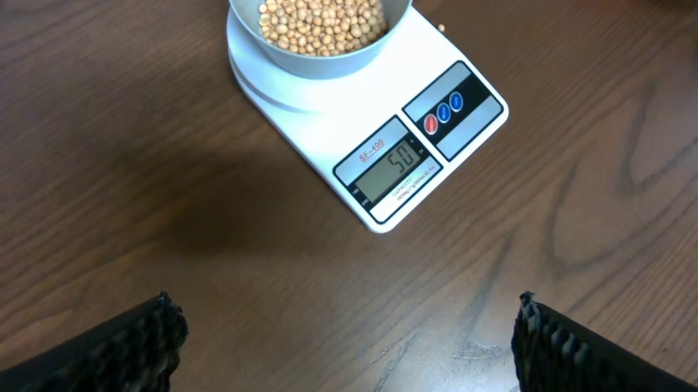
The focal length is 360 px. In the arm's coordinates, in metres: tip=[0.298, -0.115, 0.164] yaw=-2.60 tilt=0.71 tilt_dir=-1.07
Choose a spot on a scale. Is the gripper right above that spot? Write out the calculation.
Scale: at (328, 125)
Going straight down, the gripper lands at: (341, 300)
Gap right in the image ≈ -0.012 m
Gap up in the image ≈ 0.126 m
Image right, in the arm's axes = (cos(yaw), sin(yaw)) = (cos(-2.60), sin(-2.60)) = (-0.857, -0.516)
Image up, in the arm's axes = (-sin(yaw), cos(yaw)) = (0.516, -0.857)
Move = gap right · image right + gap up · image up = -0.012 · (-0.857, -0.516) + 0.126 · (0.516, -0.857) = (0.075, -0.102) m
Goal = tip + move = (0.298, -0.115) + (0.075, -0.102) = (0.373, -0.217) m
Length of the move = √(0.075² + (-0.102)²) = 0.127 m
Lined up (within 0.02 m)? 0.127 ≥ 0.02, so no
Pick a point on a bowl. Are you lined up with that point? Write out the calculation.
Bowl: at (317, 68)
Going straight down, the gripper lands at: (341, 300)
Gap right in the image ≈ -0.018 m
Gap up in the image ≈ 0.146 m
Image right, in the arm's axes = (cos(yaw), sin(yaw)) = (cos(-2.60), sin(-2.60)) = (-0.857, -0.516)
Image up, in the arm's axes = (-sin(yaw), cos(yaw)) = (0.516, -0.857)
Move = gap right · image right + gap up · image up = -0.018 · (-0.857, -0.516) + 0.146 · (0.516, -0.857) = (0.091, -0.116) m
Goal = tip + move = (0.298, -0.115) + (0.091, -0.116) = (0.389, -0.231) m
Length of the move = √(0.091² + (-0.116)²) = 0.147 m
Lined up (within 0.02 m)? 0.147 ≥ 0.02, so no
